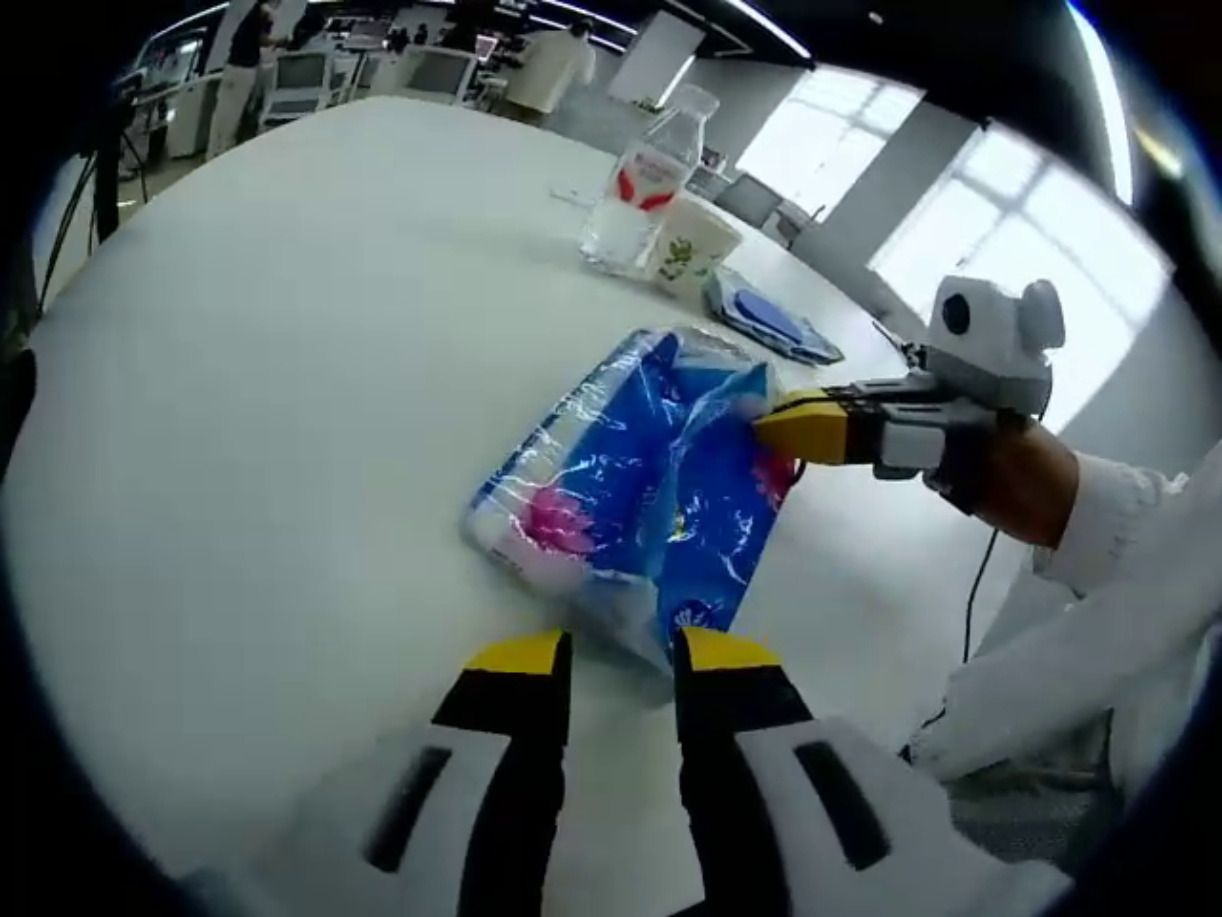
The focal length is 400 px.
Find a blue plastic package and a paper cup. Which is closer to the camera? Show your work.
Blue plastic package: at (634, 507), depth: about 14.3 cm
Paper cup: at (697, 239), depth: about 30.0 cm
Depths: 14.3 < 30.0
Answer: blue plastic package
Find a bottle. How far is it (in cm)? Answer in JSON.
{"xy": [652, 172], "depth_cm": 24.5}
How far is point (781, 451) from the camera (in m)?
0.184
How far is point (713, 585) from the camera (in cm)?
14.3
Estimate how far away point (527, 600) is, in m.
0.129
